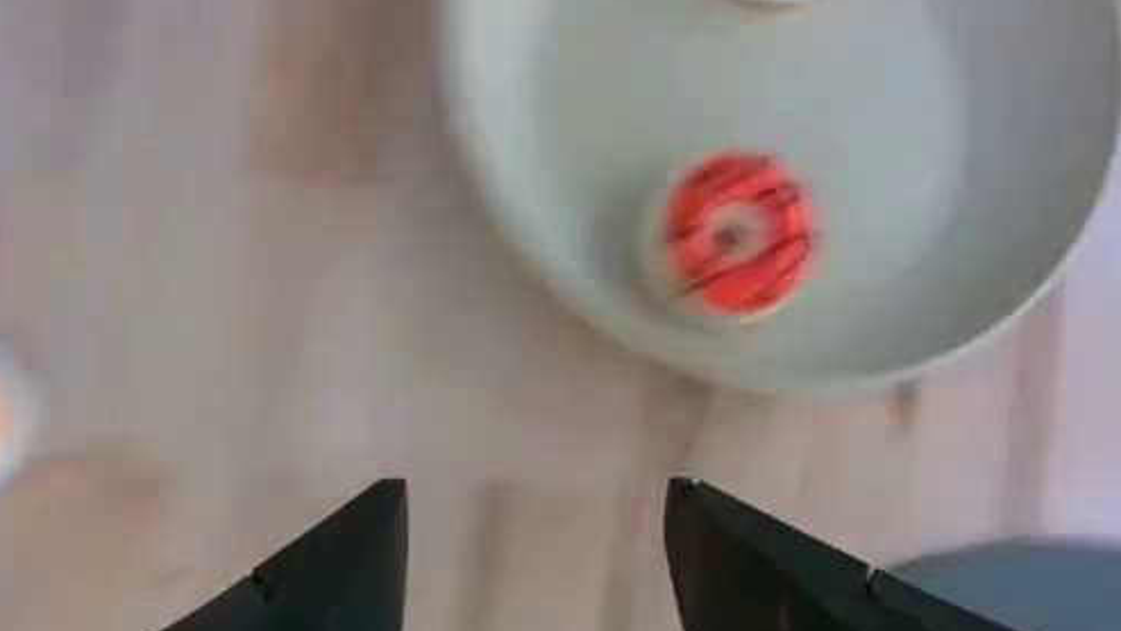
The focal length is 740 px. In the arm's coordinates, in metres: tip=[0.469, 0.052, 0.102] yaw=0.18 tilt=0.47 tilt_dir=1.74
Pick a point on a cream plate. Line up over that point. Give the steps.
Cream plate: pixel (926, 94)
Spot straight below the gripper: (517, 502)
Error right in the image ≈ 0.124 m
Error up in the image ≈ 0.122 m
Image right, in the arm's axes = (cos(yaw), sin(yaw)) = (cos(0.18), sin(0.18)) = (0.984, 0.179)
Image up, in the arm's axes = (-sin(yaw), cos(yaw)) = (-0.179, 0.984)
Move = error right × image right + error up × image up = 0.124 × (0.984, 0.179) + 0.122 × (-0.179, 0.984) = (0.100, 0.142) m
Target = tip + move = (0.469, 0.052) + (0.100, 0.142) = (0.569, 0.194) m
Distance to move = √(0.100² + 0.142²) = 0.174 m
Lined up to begin with (within 0.02 m)? 0.174 ≥ 0.02, so no
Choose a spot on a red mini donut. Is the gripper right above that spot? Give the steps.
Red mini donut: pixel (736, 216)
Spot straight below the gripper: (517, 502)
Error right in the image ≈ 0.058 m
Error up in the image ≈ 0.076 m
Image right, in the arm's axes = (cos(yaw), sin(yaw)) = (cos(0.18), sin(0.18)) = (0.984, 0.179)
Image up, in the arm's axes = (-sin(yaw), cos(yaw)) = (-0.179, 0.984)
Move = error right × image right + error up × image up = 0.058 × (0.984, 0.179) + 0.076 × (-0.179, 0.984) = (0.043, 0.085) m
Target = tip + move = (0.469, 0.052) + (0.043, 0.085) = (0.512, 0.137) m
Distance to move = √(0.043² + 0.085²) = 0.095 m
Lined up (within 0.02 m)? 0.095 ≥ 0.02, so no
